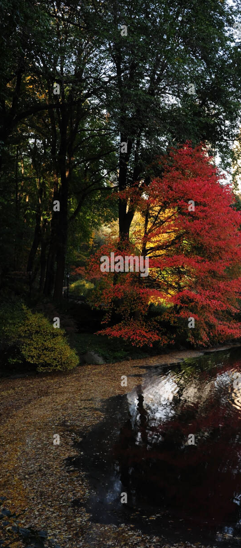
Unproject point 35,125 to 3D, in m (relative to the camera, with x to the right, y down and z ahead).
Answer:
(-4.08, -7.09, 19.66)

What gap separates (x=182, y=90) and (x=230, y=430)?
41.3 ft

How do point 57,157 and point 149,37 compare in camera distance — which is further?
point 57,157

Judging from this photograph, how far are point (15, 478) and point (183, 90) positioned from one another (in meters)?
14.6

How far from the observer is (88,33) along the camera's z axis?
13.1 metres

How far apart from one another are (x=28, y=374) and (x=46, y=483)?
7.69 meters

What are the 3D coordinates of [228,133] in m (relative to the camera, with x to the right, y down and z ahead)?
(5.08, -6.61, 19.15)

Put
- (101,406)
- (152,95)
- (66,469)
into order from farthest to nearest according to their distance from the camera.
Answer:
(152,95) → (101,406) → (66,469)

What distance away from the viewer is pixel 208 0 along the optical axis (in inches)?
629

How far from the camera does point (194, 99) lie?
17096 mm

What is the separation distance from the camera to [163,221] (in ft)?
49.8

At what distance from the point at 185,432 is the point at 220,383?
4905 mm

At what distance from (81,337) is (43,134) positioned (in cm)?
1046

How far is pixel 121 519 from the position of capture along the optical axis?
5217mm

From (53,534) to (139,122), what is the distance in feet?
43.4

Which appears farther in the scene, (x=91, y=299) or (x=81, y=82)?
(x=91, y=299)

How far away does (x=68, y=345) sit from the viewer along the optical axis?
14085 mm

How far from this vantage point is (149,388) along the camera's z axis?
41.1 feet

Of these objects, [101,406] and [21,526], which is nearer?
[21,526]

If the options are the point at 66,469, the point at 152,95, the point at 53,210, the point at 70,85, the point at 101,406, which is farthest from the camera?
the point at 53,210

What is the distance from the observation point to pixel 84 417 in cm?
949

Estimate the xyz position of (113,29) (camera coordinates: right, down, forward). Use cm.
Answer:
(-23, -759, 1280)

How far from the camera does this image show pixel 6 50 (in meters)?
11.5
